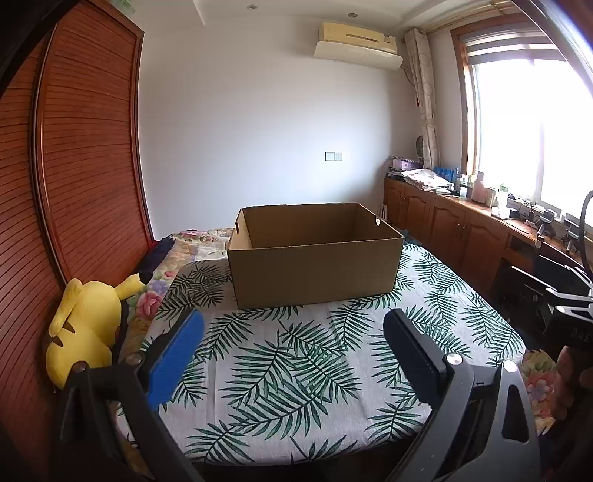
Tell me how far it is between point (x=215, y=337) and the open brown cardboard box seen at (x=315, y=270). Report lengths in m. Leave out the unit. -> 0.20
Give an estimate of the distance between the palm-leaf cloth seen at (x=296, y=370) and point (x=153, y=198). Report lengths in m. Leave out the unit. -> 2.28
The open brown cardboard box seen at (x=315, y=270) vs the palm-leaf cloth seen at (x=296, y=370): how much deeper into the scene is the first? Report lengths in m. Leave out the unit. -> 0.09
Give me the depth of point (x=212, y=58). Report lengths in m. Leave out the unit. -> 1.47
